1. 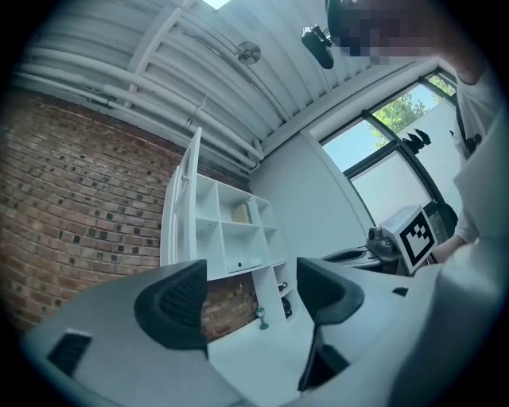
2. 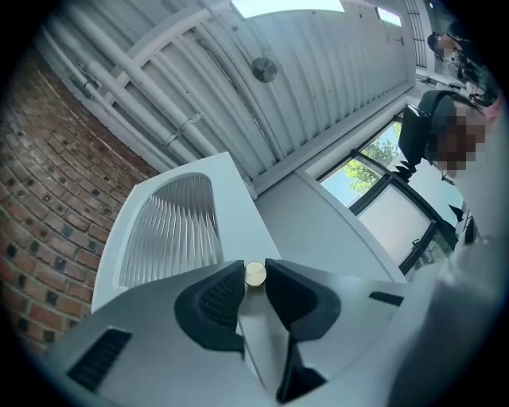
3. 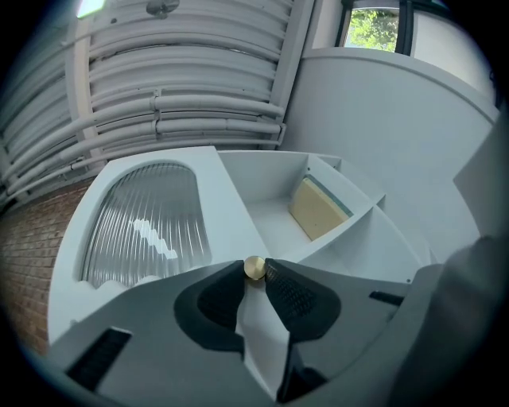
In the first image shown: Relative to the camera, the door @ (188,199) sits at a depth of 33.5cm.
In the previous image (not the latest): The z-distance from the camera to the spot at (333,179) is 161.0cm.
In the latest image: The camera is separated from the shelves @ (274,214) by 53.0cm.
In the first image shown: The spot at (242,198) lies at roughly 122.1cm from the camera.
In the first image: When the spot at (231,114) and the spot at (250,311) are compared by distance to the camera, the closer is the spot at (250,311).
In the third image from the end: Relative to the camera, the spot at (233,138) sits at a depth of 128.4cm.
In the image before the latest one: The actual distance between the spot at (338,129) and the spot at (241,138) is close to 146.9cm.
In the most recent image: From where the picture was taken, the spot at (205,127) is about 77.5cm away.
